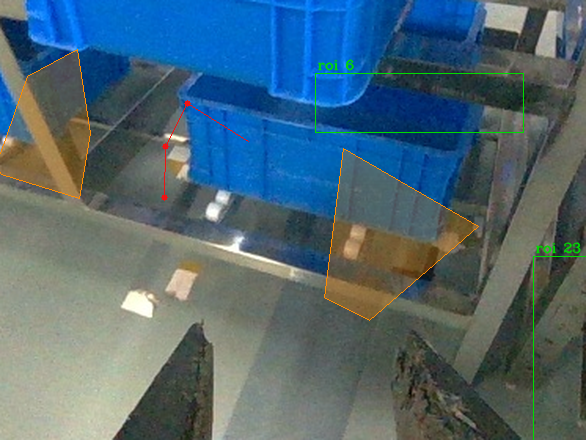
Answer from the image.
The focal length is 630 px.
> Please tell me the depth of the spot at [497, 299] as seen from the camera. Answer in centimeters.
83.4
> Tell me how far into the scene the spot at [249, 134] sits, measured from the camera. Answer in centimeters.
92.9
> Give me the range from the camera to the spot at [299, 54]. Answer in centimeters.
47.8
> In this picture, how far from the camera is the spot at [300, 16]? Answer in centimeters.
45.4
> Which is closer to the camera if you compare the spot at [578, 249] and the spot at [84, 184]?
spot at [578, 249]
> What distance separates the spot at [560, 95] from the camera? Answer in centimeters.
56.1
